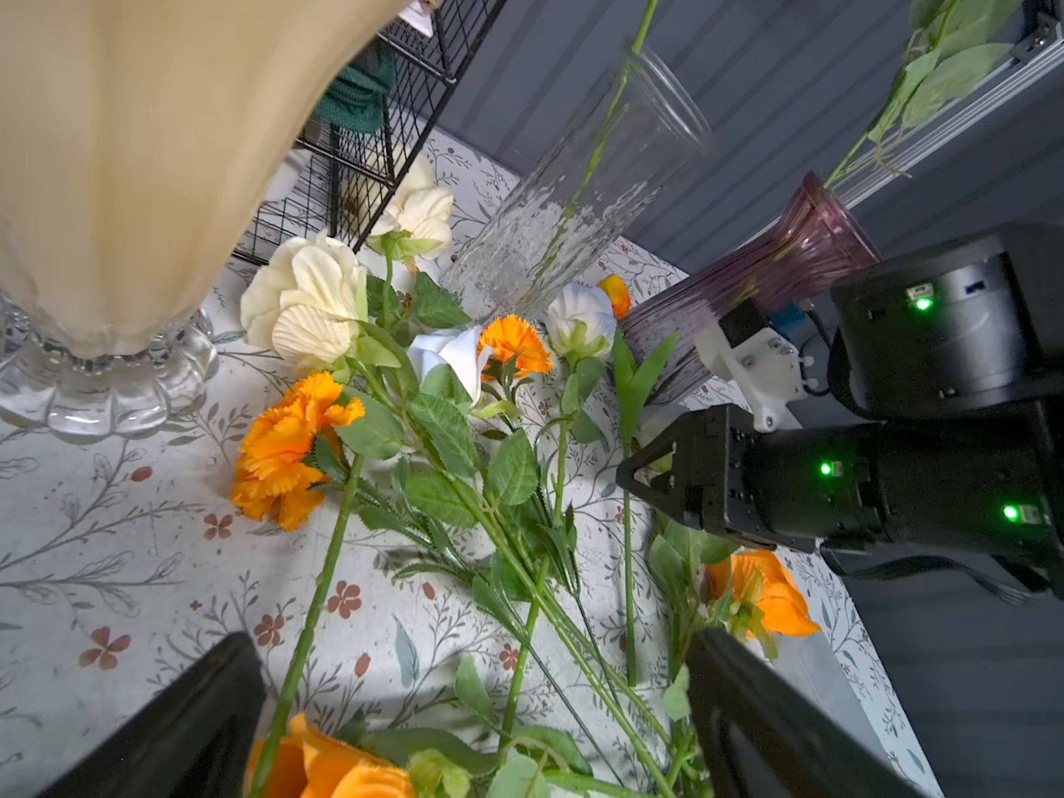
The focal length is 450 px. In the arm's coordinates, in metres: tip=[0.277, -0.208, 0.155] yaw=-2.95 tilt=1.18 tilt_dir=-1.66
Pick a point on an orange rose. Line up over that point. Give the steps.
Orange rose: at (316, 765)
Where the gripper would land: (289, 698)
Offset right in the picture ≈ -0.002 m
Offset up in the picture ≈ -0.021 m
Picture right, in the arm's axes = (cos(yaw), sin(yaw)) = (cos(-2.95), sin(-2.95)) = (-0.982, -0.190)
Picture up, in the arm's axes = (-sin(yaw), cos(yaw)) = (0.190, -0.982)
Move = offset right × picture right + offset up × picture up = -0.002 × (-0.982, -0.190) + (-0.021) × (0.190, -0.982) = (-0.002, 0.021) m
Target = tip + move = (0.277, -0.208) + (-0.002, 0.021) = (0.275, -0.187) m
Length of the move = √((-0.002)² + 0.021²) = 0.021 m
Lined up before moving (within 0.02 m)? 0.021 ≥ 0.02, so no
